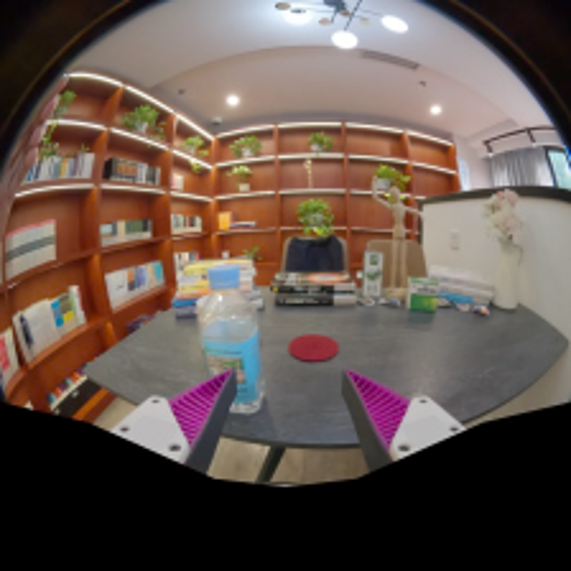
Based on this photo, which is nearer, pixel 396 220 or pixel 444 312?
pixel 444 312

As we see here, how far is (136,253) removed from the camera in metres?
1.548

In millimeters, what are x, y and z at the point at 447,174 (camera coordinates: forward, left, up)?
(1984, -2035, 1391)

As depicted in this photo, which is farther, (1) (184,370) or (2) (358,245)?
(2) (358,245)

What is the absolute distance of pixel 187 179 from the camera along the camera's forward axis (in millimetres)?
2172

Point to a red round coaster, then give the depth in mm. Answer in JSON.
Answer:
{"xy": [314, 347], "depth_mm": 369}

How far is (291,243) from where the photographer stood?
48.60 inches

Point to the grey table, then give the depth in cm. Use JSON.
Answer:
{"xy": [409, 358], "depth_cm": 30.9}

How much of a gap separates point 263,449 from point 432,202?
1.694 meters

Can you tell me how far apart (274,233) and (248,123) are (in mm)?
1451

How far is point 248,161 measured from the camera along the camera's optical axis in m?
2.294

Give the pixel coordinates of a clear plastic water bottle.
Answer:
(233,345)

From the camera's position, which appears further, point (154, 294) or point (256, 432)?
point (154, 294)

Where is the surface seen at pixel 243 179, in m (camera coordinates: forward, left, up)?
(2.411, 0.517, 1.243)

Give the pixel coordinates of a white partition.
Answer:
[475,245]

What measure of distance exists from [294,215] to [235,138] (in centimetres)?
128.1

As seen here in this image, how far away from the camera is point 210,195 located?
7.840 ft

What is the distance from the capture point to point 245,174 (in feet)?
7.790

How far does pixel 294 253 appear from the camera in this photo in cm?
122.5

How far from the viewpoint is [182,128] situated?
69.36 inches

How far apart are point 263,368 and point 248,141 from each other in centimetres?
256.6
